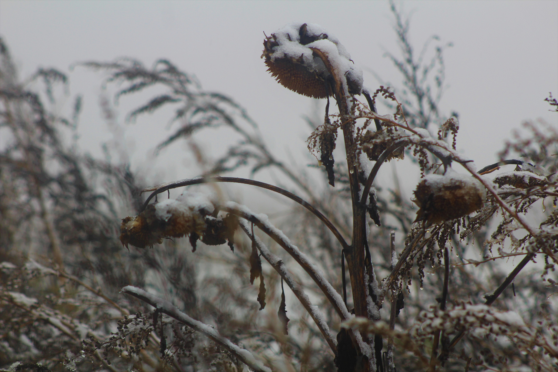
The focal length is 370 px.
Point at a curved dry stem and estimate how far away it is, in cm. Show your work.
Position in the image: (248, 182)
Endpoints: (144, 189), (342, 236)
Size in pixels = sqrt((342 - 144)**2 + (236 - 189)**2) = 204 px
Real size ~ 26.5 cm
Distance from the camera = focal length * real size / size in pixels = 370 * 26.5 / 204 = 48.1 cm
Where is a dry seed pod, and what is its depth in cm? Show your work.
Position in the image: (306, 62)
Endpoints: (264, 41), (361, 82)
Size in pixels = sqrt((361 - 264)**2 + (82 - 41)**2) = 105 px
Real size ~ 14.3 cm
Distance from the camera = focal length * real size / size in pixels = 370 * 14.3 / 105 = 50.4 cm
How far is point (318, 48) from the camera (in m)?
0.482
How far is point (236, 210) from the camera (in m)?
0.456
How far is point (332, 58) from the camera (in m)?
0.476
